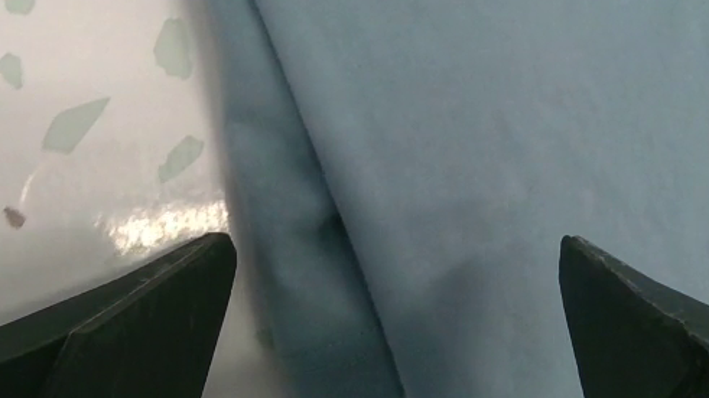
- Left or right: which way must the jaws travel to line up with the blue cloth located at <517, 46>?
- Right
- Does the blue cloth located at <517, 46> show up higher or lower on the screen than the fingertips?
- Higher
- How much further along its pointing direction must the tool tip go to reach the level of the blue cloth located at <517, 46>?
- 3.6 in
